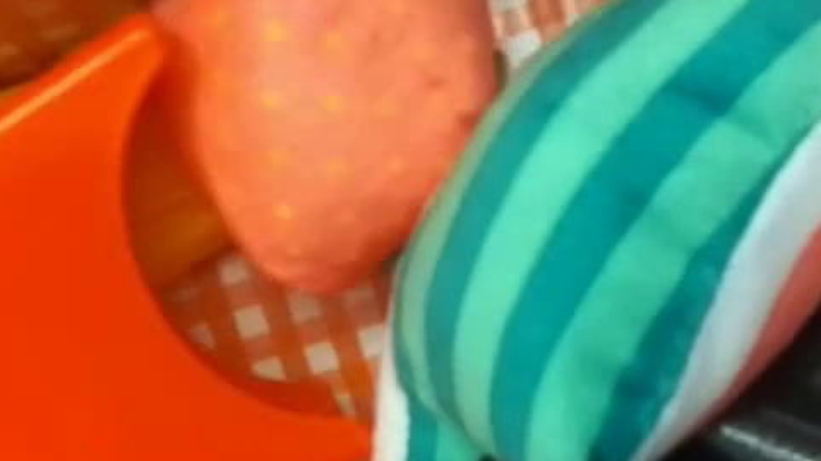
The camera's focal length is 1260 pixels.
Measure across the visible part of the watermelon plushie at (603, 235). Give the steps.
Real span ≈ 4.3 cm
Edges: (471, 139), (770, 357)
Apparent span = √((770 − 471)² + (357 − 139)²) = 370 px
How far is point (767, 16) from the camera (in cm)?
13.9
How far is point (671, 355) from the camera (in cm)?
13.1
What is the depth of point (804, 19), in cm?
13.8
